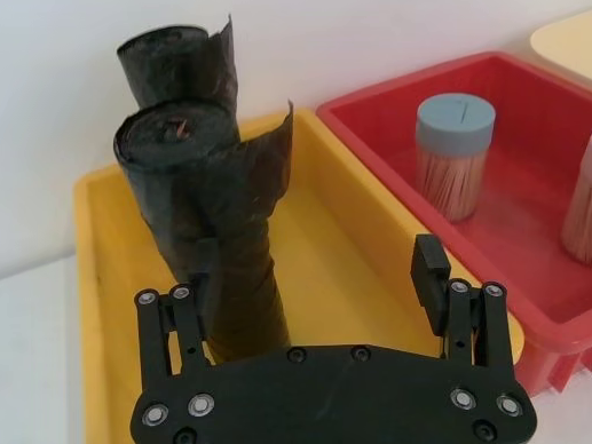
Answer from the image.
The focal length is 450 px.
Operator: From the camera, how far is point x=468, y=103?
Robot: Roughly 31.0 centimetres.
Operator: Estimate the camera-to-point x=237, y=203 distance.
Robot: Point x=237, y=203 sits about 16.5 centimetres away.
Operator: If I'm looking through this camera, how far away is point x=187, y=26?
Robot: The camera is 24.6 centimetres from point x=187, y=26.
